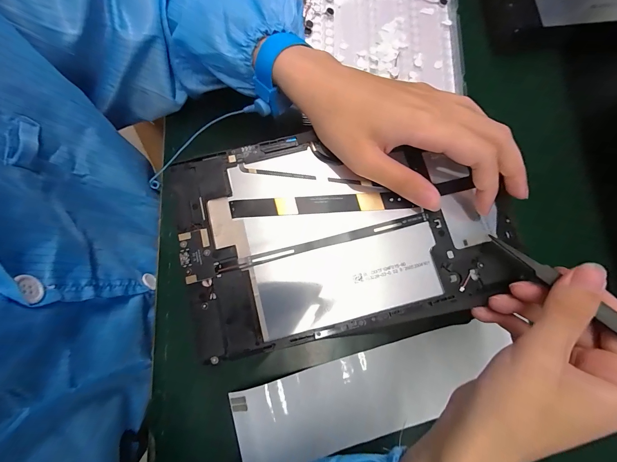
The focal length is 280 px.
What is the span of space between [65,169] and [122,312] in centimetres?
13.8

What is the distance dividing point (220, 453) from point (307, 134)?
0.311m

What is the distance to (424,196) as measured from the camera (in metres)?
0.197

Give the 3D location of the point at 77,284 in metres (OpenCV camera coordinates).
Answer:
(-0.182, 0.042, 0.220)

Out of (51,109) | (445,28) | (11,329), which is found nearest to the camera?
(11,329)

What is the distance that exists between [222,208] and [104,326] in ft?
0.513

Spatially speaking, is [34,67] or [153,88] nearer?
[34,67]

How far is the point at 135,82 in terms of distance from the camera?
0.933 ft

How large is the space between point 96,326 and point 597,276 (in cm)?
35.6

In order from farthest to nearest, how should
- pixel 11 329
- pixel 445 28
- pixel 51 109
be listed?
pixel 445 28 → pixel 51 109 → pixel 11 329

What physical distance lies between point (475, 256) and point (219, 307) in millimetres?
187

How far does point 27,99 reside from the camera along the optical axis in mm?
208

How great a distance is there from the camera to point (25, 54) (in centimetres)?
19.8

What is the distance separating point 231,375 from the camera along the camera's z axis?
0.288m

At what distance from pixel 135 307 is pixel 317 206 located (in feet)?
0.705

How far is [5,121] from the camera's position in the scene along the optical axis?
20.5cm

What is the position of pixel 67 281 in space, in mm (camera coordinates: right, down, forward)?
(-184, 38, 213)

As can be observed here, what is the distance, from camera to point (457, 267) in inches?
7.99

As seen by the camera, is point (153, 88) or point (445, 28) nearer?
point (153, 88)

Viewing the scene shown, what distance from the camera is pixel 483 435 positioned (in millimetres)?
157

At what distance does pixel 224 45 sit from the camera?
0.745 ft

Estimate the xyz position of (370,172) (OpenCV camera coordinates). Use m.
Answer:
(0.044, -0.042, 0.200)
